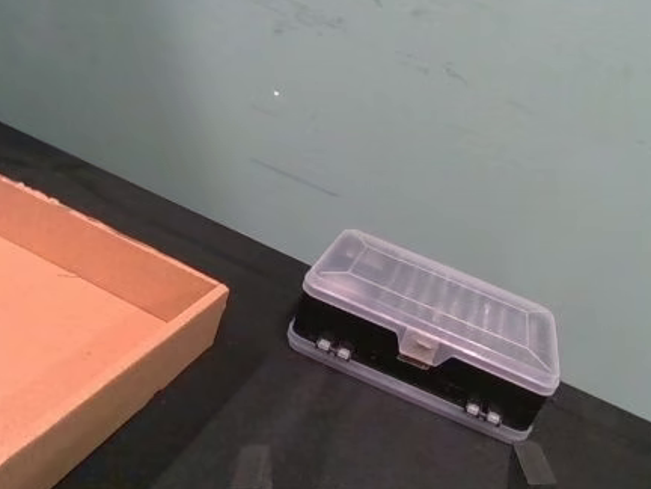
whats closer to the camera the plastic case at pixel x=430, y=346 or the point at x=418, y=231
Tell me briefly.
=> The plastic case at pixel x=430, y=346 is closer.
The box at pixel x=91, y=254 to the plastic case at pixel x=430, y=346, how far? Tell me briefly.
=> 0.201 m
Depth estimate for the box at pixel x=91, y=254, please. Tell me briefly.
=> The box at pixel x=91, y=254 sits about 0.347 m away.
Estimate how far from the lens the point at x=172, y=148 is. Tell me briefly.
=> The point at x=172, y=148 sits about 0.781 m away.
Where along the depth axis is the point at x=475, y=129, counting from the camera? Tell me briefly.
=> Estimated at 0.631 m.
